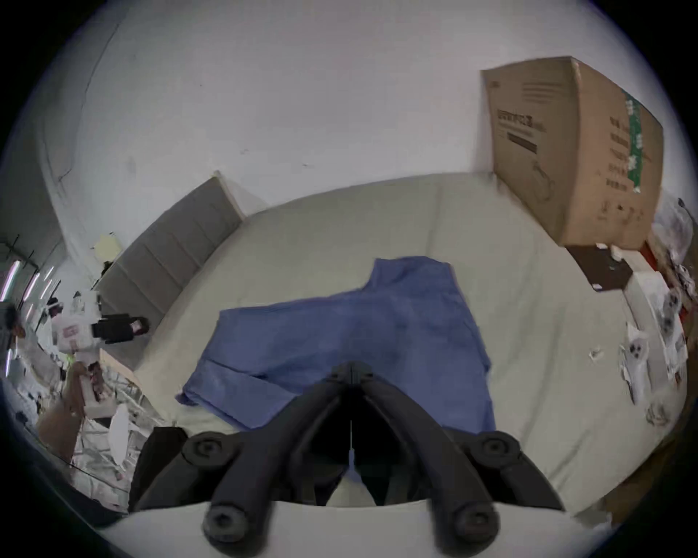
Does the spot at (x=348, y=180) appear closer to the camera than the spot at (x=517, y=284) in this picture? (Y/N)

N

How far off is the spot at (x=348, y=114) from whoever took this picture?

~0.749 meters

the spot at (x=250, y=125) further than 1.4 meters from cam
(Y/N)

N

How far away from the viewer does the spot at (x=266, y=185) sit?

~1.085 meters

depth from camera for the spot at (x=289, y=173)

~1.015 meters

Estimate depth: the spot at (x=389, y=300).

~0.424 meters

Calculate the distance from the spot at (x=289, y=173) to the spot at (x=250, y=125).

~0.365 meters

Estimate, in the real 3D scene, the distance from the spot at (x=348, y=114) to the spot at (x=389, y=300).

~0.866 meters

